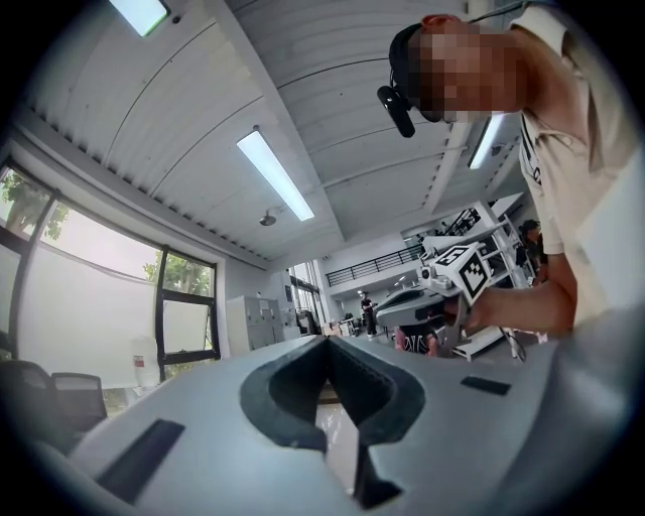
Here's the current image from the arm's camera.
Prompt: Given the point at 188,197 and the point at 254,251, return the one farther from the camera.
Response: the point at 254,251

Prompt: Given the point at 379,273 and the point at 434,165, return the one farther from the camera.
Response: the point at 379,273

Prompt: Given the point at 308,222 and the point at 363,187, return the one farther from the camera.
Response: the point at 308,222

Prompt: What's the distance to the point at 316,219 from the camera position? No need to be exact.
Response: The depth is 2.6 meters.

